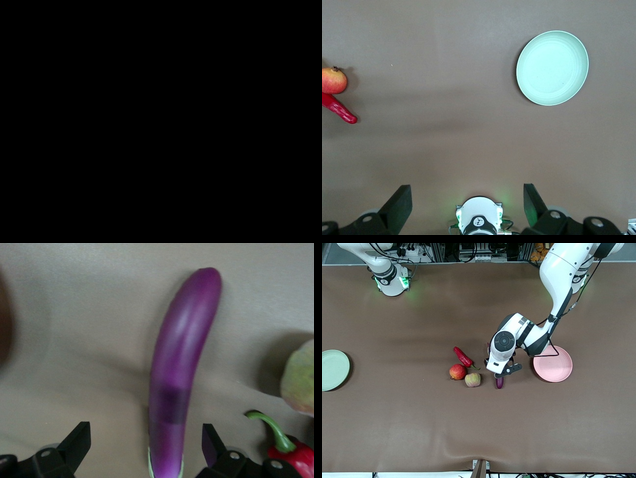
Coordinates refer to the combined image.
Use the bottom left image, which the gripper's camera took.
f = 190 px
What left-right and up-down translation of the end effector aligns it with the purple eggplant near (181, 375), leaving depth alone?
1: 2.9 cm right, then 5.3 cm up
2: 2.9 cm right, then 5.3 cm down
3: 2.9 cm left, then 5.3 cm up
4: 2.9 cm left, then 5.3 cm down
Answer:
1
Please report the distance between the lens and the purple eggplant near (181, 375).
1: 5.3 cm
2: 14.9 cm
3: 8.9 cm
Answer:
2
